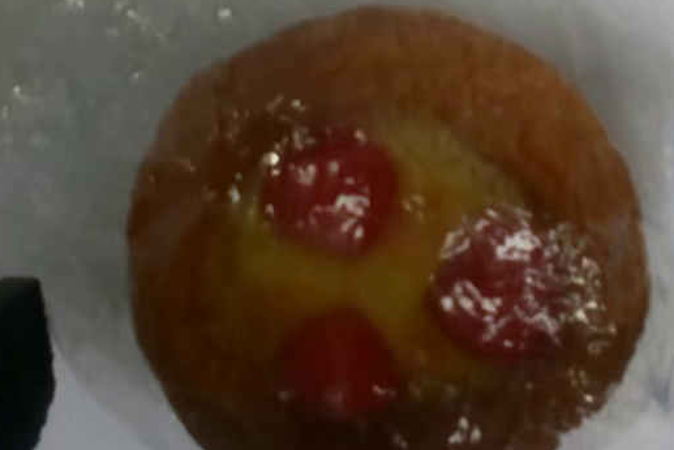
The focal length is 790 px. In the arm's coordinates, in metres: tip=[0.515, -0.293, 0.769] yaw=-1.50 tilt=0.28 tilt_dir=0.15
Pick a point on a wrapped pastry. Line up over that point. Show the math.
Wrapped pastry: pixel (390, 232)
Where the gripper would land: (376, 338)
Gap right in the picture ≈ 0.001 m
Gap up in the picture ≈ 0.019 m
Picture right, in the arm's axes = (cos(yaw), sin(yaw)) = (cos(-1.50), sin(-1.50)) = (0.071, -0.997)
Picture up, in the arm's axes = (-sin(yaw), cos(yaw)) = (0.997, 0.071)
Move = gap right * picture right + gap up * picture up = 0.001 * (0.071, -0.997) + 0.019 * (0.997, 0.071) = (0.019, 0.000) m
Target = tip + move = (0.515, -0.293) + (0.019, 0.000) = (0.534, -0.293) m
Distance to move = sqrt(0.019^2 + 0.000^2) = 0.019 m
Lined up already (within 0.02 m)? 0.019 < 0.02, so yes
